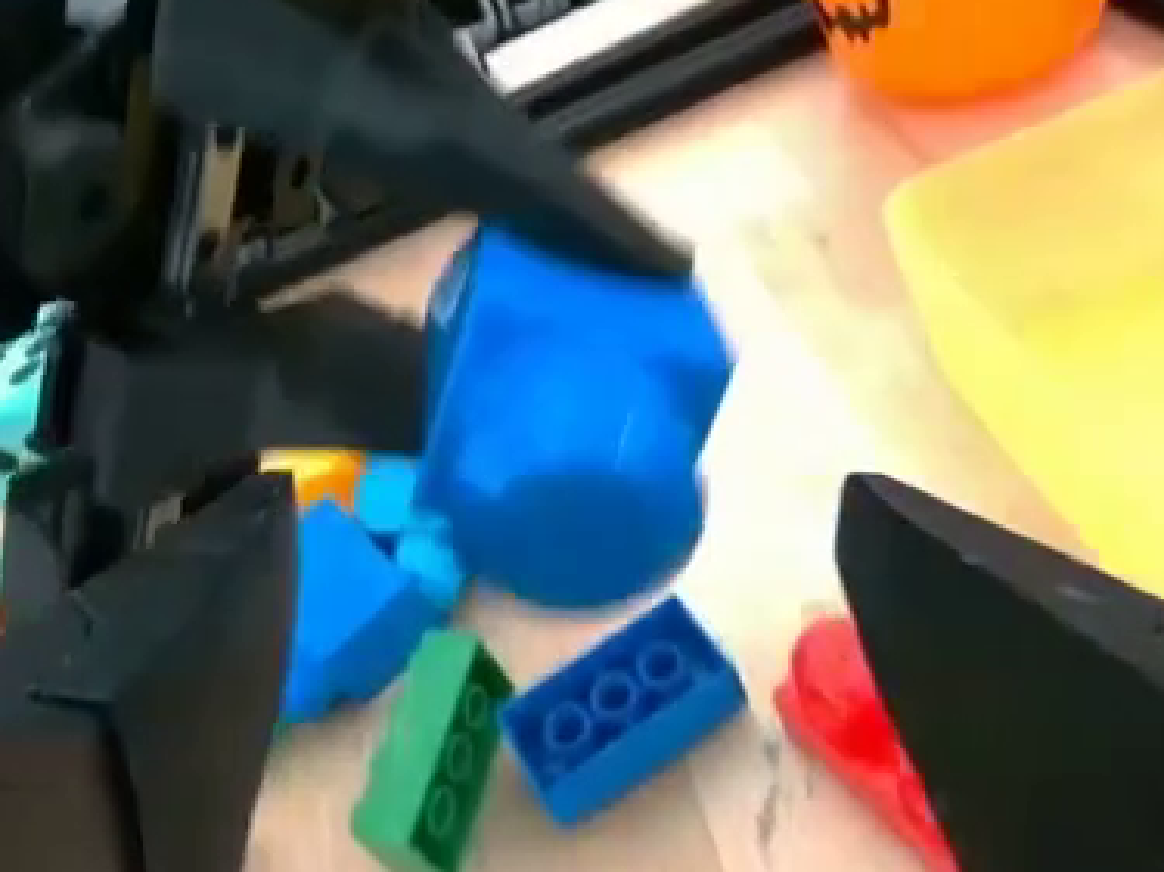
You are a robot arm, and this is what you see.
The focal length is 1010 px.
Let me know whether the blue brick at [634, 705] exceeds 7 centimetres in width.
=> No
Depth of the blue brick at [634, 705] from the viewer? Use cm. Tell me briefly.
=> Somewhere near 27.3 centimetres.
Roughly how long would you say the blue brick at [634, 705] is? Use cm. Tell me briefly.
=> Estimated 6.3 centimetres.
